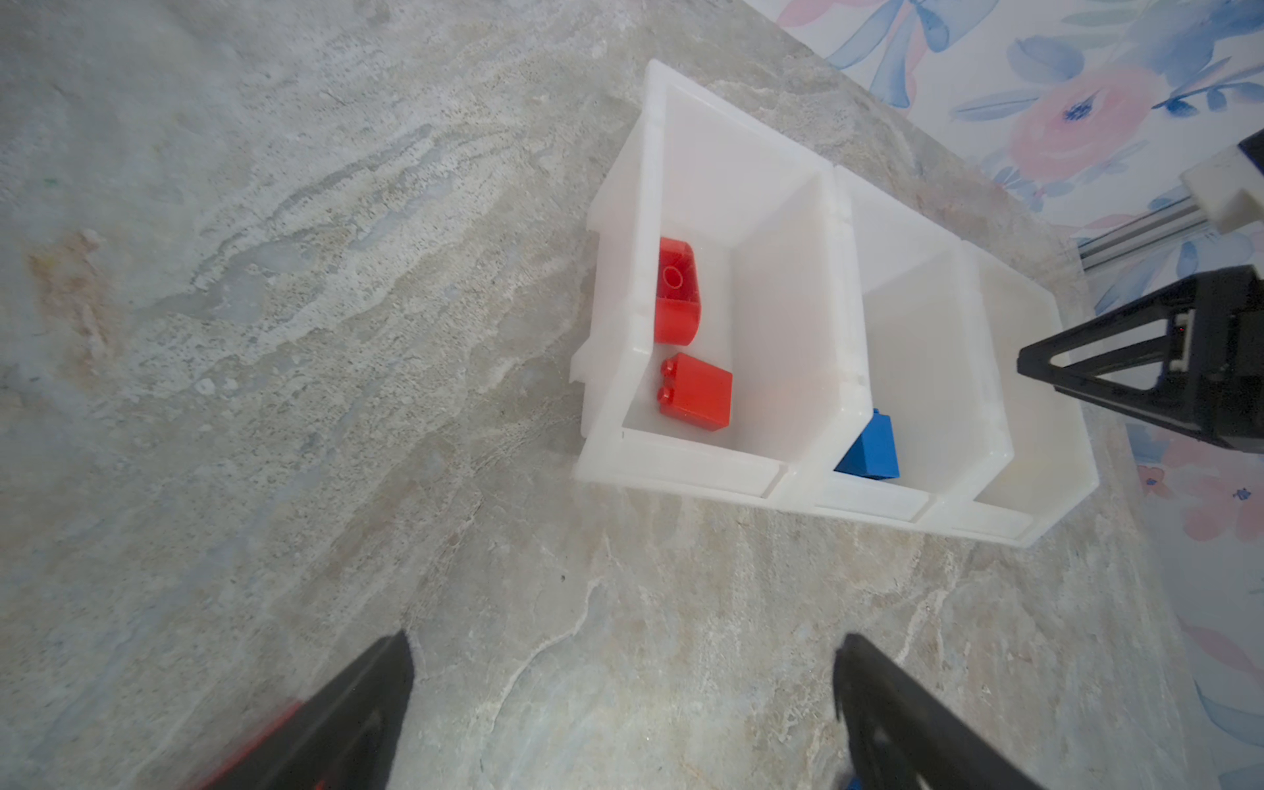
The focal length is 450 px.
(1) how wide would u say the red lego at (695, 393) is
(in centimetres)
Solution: approximately 4.2 cm
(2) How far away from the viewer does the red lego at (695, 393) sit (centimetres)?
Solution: approximately 25.1 cm
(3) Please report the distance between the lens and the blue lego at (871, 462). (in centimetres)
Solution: approximately 27.5 cm
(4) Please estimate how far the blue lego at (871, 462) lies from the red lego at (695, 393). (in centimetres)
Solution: approximately 12.2 cm
